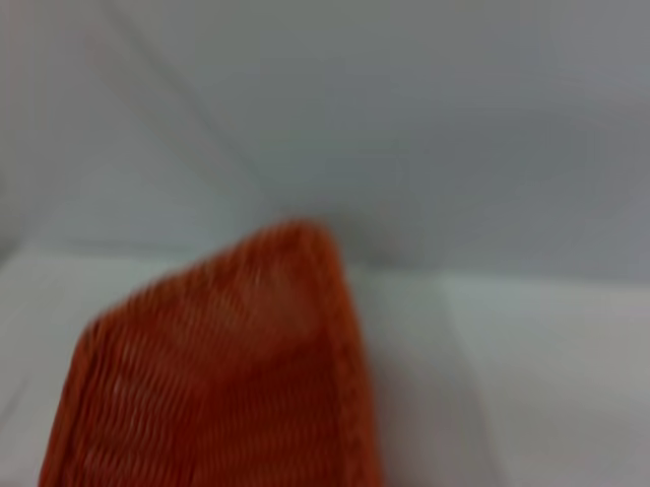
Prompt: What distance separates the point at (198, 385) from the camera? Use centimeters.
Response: 50.4 cm

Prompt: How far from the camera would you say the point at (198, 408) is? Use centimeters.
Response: 50.0 cm

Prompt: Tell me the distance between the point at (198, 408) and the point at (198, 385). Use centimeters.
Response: 1.8 cm

